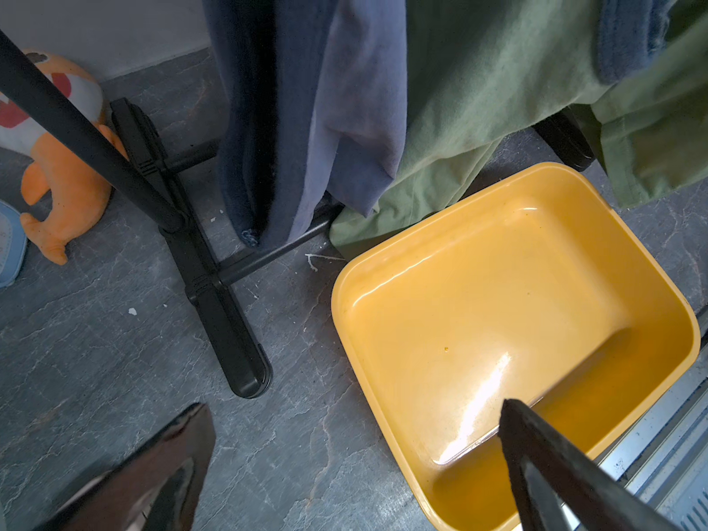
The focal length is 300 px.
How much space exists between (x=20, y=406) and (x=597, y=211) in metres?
0.657

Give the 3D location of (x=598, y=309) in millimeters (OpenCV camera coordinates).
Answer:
(312, 51, 380)

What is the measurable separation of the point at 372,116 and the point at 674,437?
486 millimetres

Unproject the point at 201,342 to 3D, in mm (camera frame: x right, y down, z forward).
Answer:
(-168, 78, 332)

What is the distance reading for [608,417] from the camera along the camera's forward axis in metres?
0.284

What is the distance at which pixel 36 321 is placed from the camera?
0.324 meters

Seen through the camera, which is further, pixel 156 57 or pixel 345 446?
pixel 156 57

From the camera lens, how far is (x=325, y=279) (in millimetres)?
364

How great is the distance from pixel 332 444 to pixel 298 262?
0.190 metres

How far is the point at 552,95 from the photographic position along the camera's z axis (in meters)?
0.150

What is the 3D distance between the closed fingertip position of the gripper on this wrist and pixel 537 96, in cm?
17.2

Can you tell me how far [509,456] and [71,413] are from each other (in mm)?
399

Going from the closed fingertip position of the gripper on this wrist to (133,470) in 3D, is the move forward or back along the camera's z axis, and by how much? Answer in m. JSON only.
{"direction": "back", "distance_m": 0.026}

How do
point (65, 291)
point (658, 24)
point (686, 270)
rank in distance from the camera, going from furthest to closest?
point (686, 270)
point (65, 291)
point (658, 24)

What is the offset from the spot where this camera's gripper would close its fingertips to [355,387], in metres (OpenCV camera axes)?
(0.001, 0.078, 0.234)

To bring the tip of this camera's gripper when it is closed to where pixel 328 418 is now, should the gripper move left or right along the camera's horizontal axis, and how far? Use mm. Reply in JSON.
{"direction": "left", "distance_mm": 28}

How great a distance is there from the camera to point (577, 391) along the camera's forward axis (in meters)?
0.334

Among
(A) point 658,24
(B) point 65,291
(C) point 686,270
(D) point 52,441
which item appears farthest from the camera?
(C) point 686,270

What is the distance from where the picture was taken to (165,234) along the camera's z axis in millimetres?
328

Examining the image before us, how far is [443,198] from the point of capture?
12.39 inches

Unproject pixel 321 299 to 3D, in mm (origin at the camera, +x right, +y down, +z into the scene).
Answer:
(-39, 37, 357)

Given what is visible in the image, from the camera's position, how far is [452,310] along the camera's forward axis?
362 millimetres

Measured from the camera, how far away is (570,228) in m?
0.390

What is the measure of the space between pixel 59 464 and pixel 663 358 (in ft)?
1.997

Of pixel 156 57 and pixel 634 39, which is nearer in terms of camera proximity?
pixel 634 39

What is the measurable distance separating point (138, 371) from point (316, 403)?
190 millimetres

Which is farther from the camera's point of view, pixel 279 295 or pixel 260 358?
pixel 279 295
